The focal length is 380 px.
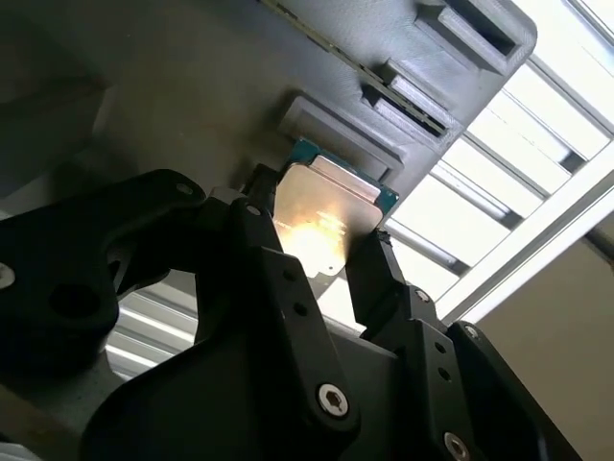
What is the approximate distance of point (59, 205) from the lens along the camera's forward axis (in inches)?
3.09

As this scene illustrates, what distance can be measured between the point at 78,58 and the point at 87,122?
1.02 inches

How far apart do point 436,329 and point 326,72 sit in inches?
4.43

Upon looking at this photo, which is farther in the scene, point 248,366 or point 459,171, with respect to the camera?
point 459,171

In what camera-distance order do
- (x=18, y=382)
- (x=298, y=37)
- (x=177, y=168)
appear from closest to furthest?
1. (x=18, y=382)
2. (x=298, y=37)
3. (x=177, y=168)

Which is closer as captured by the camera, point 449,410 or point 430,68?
point 449,410

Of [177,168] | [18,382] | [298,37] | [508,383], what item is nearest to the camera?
[18,382]

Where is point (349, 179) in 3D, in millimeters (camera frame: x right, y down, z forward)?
(16, -19, 141)

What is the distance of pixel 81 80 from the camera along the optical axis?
0.16 meters

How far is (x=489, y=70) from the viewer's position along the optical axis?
0.488ft

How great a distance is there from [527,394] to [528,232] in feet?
0.47

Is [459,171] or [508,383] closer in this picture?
[508,383]

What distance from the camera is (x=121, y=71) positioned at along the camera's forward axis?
15.9 cm

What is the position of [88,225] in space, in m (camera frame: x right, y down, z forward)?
(-0.046, -0.001, 0.080)

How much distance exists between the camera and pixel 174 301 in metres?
0.23

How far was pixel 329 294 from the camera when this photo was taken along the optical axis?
23.4cm

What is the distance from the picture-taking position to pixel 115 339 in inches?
9.97

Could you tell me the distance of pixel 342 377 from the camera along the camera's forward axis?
6.7 centimetres

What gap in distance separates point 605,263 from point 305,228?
417mm

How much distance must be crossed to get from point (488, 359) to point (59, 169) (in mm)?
198

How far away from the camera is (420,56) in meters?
0.16

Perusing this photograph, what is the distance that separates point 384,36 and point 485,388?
0.13m

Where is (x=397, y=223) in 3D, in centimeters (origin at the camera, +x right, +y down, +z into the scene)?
(5.0, -0.4, 21.0)
